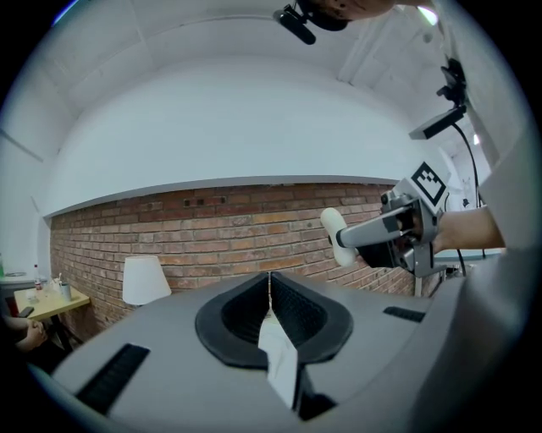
Operator: Give me the range from the camera to the spot at (284, 205).
A) 66.7cm B) 123.5cm
Robot: A) 66.7cm
Operator: I want to know how far the spot at (207, 247) is from the spot at (193, 175).
A) 60.5cm B) 33.5cm
Robot: B) 33.5cm
Operator: depth of the spot at (234, 228)
A) 142.1cm B) 60.3cm C) 92.6cm D) 39.3cm
Robot: B) 60.3cm
Operator: Who's farther from the camera here, the spot at (207, 247) or the spot at (193, 175)?
A) the spot at (207, 247) B) the spot at (193, 175)
Robot: A) the spot at (207, 247)
Operator: How far back from the spot at (163, 169) is the spot at (303, 150) along the optical axis?
A) 13.0cm B) 6.9cm
Robot: A) 13.0cm
Operator: Are the camera and the spot at (200, 232) separated by more than 30cm?
A) No B) Yes
Robot: B) Yes
